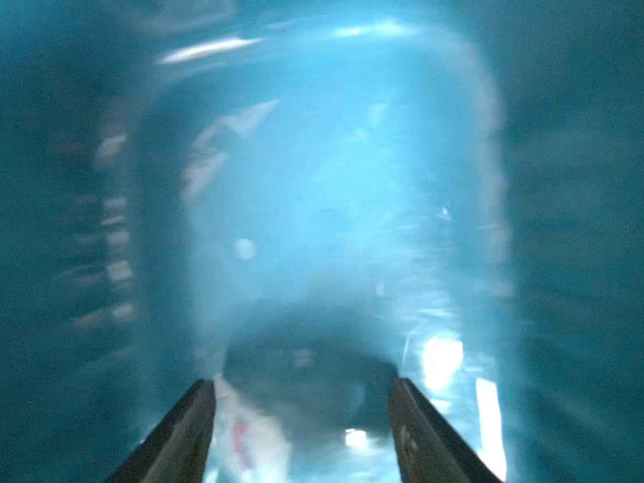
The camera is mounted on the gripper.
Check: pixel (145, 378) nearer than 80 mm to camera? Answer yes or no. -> No.
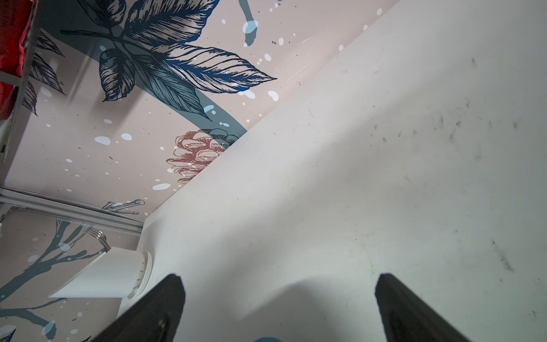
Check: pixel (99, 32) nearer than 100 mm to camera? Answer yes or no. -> No.
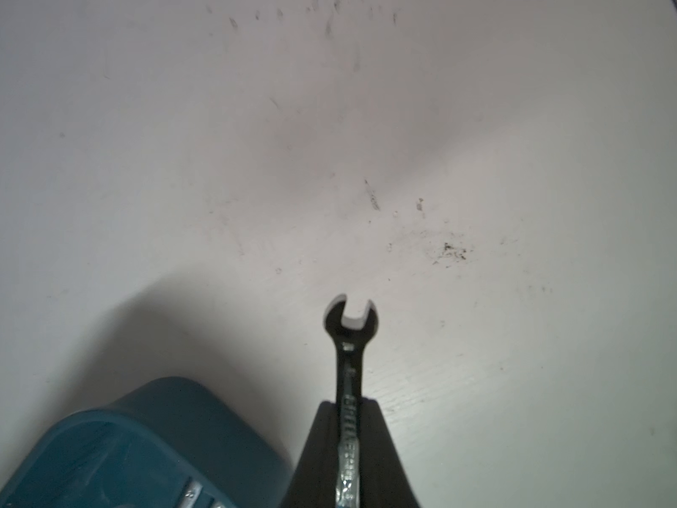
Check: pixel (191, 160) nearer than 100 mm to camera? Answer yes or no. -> No.
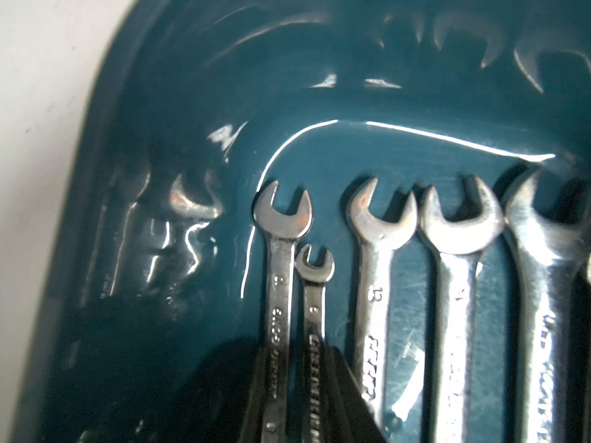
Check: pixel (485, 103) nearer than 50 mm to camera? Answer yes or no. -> No.
